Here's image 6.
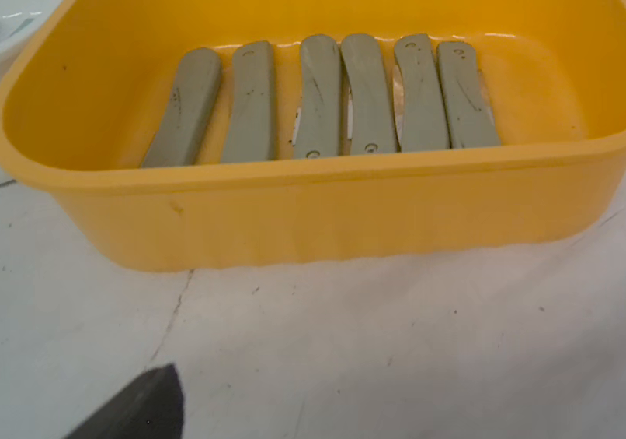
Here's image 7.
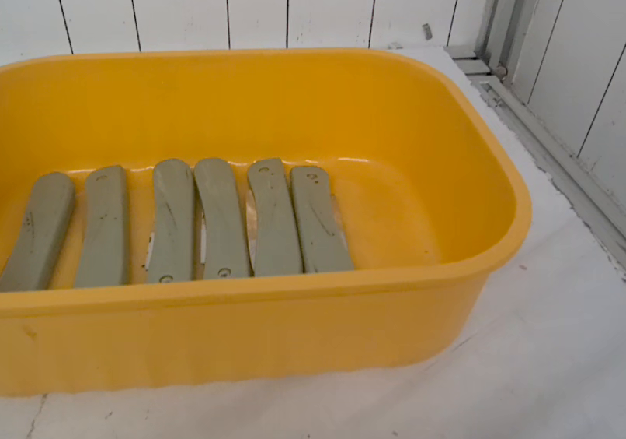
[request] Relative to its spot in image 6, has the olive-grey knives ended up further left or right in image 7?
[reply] left
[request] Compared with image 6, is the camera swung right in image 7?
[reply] yes
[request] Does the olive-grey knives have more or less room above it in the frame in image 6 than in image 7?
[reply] less
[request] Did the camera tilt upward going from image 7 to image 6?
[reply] no
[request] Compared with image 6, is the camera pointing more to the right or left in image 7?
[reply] right
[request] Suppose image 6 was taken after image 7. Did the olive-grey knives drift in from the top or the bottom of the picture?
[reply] the bottom
